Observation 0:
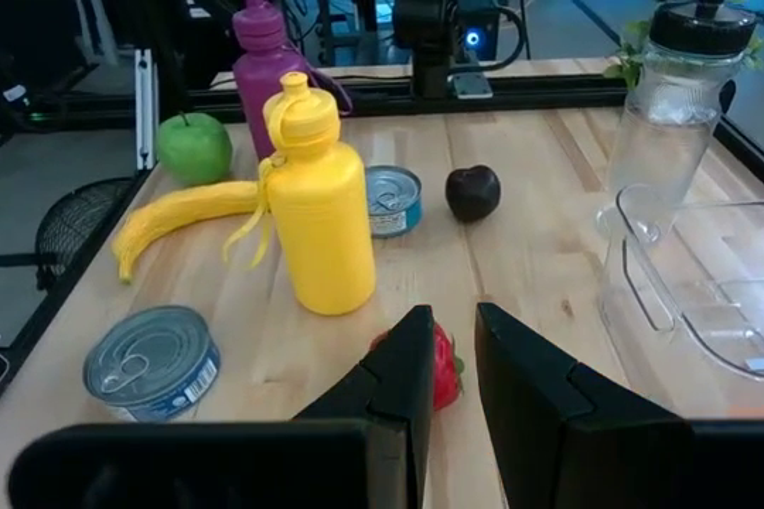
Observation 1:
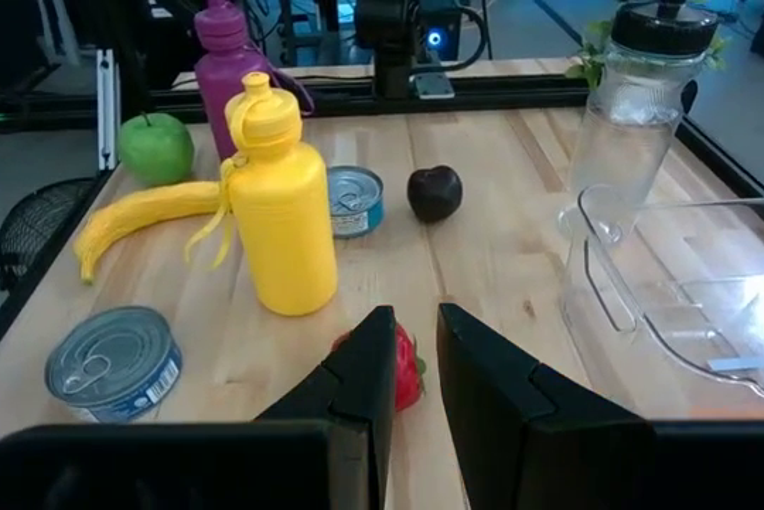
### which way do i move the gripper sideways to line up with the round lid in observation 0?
right

